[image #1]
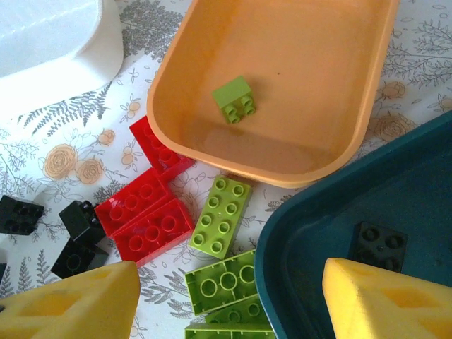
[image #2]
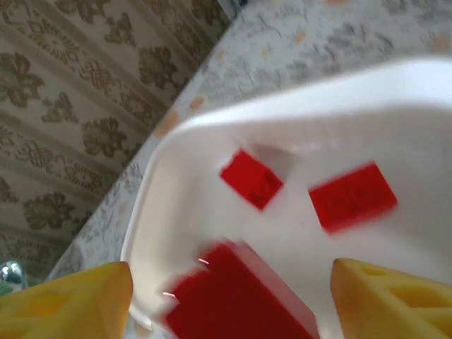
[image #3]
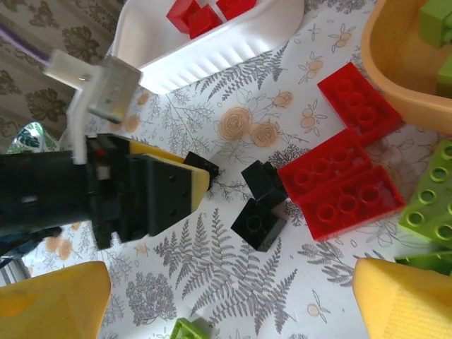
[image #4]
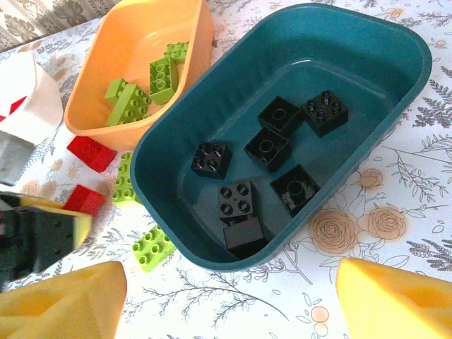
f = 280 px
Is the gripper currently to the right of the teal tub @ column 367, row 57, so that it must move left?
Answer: no
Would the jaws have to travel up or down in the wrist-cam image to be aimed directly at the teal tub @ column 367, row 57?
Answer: up
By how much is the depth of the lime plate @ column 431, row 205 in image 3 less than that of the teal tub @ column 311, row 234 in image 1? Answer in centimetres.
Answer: 5.2 centimetres
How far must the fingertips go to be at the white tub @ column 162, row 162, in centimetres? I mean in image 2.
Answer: 17.3 centimetres
